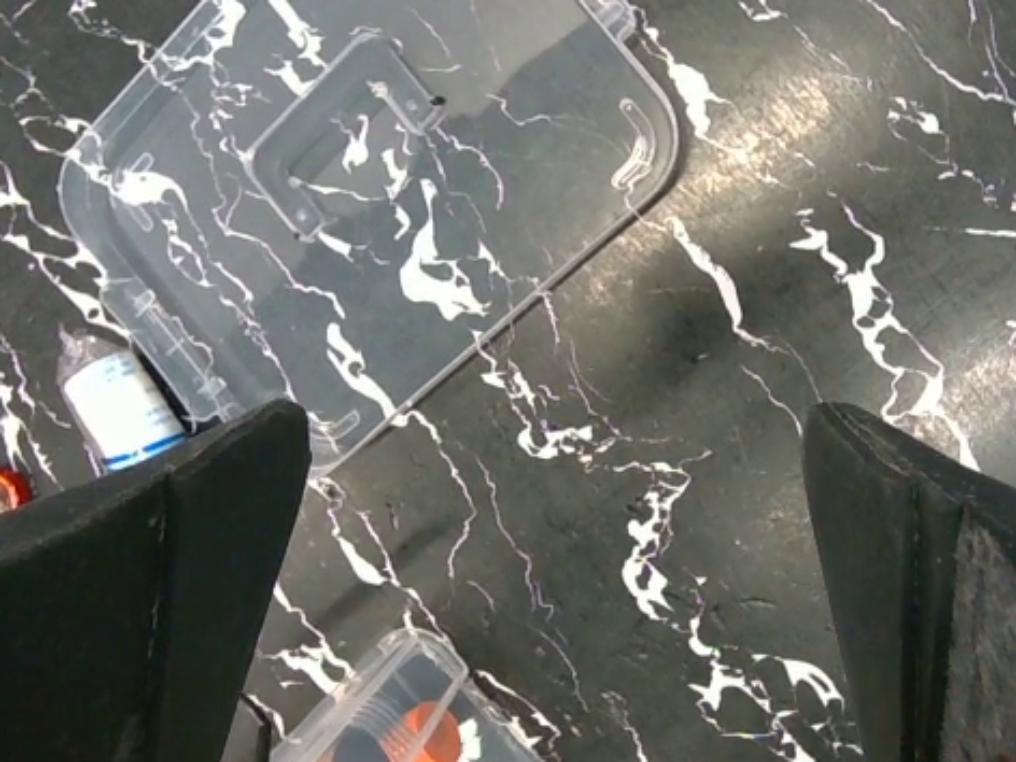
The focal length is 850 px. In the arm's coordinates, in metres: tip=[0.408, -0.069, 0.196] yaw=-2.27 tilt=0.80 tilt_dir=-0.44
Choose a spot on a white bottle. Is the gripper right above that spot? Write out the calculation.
White bottle: at (121, 414)
Spot straight below the gripper: (686, 310)
Error right in the picture ~ -0.231 m
Error up in the picture ~ -0.048 m
Picture right, in the arm's axes = (cos(yaw), sin(yaw)) = (cos(-2.27), sin(-2.27)) = (-0.644, -0.765)
Picture up, in the arm's axes = (-sin(yaw), cos(yaw)) = (0.765, -0.644)
Move = error right * picture right + error up * picture up = -0.231 * (-0.644, -0.765) + (-0.048) * (0.765, -0.644) = (0.112, 0.208) m
Target = tip + move = (0.408, -0.069) + (0.112, 0.208) = (0.520, 0.139) m
Distance to move = sqrt(0.112**2 + 0.208**2) = 0.236 m
Lined up (within 0.02 m)? 0.236 >= 0.02, so no
